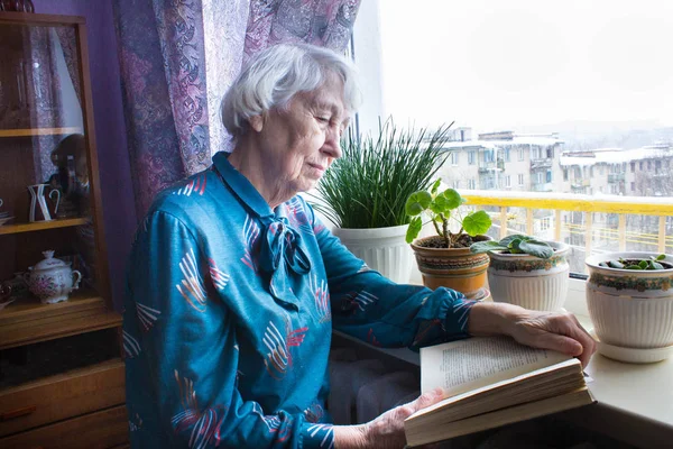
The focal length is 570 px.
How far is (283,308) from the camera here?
113cm

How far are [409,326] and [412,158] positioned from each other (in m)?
0.53

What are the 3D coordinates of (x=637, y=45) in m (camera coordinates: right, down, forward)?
(0.70, -0.42, 1.32)

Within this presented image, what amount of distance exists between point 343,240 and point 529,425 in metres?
0.67

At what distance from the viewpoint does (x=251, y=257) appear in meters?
1.10

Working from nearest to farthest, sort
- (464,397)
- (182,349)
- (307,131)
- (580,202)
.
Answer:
(464,397), (182,349), (307,131), (580,202)

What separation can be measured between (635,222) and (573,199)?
6.4 inches

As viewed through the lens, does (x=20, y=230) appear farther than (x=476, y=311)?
Yes

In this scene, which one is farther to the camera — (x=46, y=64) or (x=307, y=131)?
(x=46, y=64)

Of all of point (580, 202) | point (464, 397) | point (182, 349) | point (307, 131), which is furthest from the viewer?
point (580, 202)

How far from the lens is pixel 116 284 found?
225cm

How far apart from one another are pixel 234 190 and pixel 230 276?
0.62 feet

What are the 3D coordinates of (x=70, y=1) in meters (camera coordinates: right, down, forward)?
(-0.98, -0.82, 2.09)

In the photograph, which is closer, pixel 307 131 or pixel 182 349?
pixel 182 349

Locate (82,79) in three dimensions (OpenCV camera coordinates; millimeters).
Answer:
(-853, -488, 1900)

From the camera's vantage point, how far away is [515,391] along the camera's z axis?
78 cm

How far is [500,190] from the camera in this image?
66.7 inches

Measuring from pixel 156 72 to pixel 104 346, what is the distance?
0.95m

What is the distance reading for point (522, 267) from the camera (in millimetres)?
1152

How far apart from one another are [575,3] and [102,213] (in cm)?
168

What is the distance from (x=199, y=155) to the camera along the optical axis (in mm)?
1691

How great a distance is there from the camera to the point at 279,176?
115 cm

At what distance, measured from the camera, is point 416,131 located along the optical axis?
69.2 inches
